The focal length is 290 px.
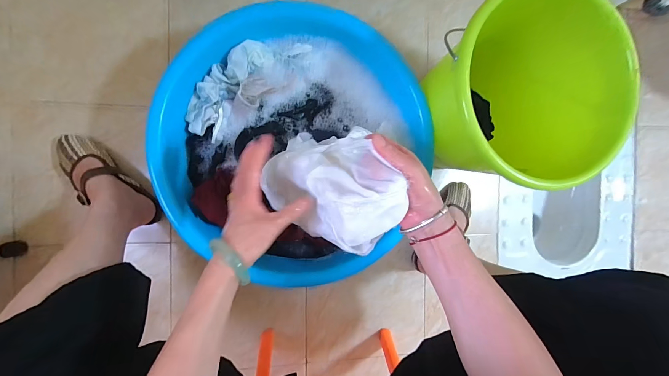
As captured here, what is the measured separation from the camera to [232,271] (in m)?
0.328

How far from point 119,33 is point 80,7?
0.091 metres

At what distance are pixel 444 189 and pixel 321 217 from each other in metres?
0.458

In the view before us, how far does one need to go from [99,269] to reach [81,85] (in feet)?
1.418

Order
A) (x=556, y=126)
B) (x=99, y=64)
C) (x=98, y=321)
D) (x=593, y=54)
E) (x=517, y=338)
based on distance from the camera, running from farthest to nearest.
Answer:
(x=99, y=64) > (x=556, y=126) > (x=593, y=54) > (x=98, y=321) > (x=517, y=338)

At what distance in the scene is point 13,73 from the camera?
0.591 meters

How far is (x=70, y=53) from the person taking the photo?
61.2 cm

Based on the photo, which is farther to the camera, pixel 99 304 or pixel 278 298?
pixel 278 298

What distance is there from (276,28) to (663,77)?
1.047m

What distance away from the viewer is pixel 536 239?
0.954m

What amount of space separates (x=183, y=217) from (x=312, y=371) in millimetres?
481

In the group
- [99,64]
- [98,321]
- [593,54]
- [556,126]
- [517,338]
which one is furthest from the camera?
[99,64]

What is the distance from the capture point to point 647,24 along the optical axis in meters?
0.789

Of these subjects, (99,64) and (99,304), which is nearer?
(99,304)

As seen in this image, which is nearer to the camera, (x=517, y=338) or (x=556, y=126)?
(x=517, y=338)

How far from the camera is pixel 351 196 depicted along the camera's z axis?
0.335 meters

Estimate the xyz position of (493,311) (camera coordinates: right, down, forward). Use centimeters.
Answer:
(16.2, 12.6, 29.7)

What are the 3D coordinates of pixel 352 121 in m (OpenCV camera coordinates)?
(0.037, -0.135, 0.591)

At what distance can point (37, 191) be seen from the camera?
60.8cm

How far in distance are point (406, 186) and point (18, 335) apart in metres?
0.434

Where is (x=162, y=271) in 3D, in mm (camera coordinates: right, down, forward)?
(-380, 185, 645)

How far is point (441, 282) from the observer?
338 mm

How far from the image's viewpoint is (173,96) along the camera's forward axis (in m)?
0.499
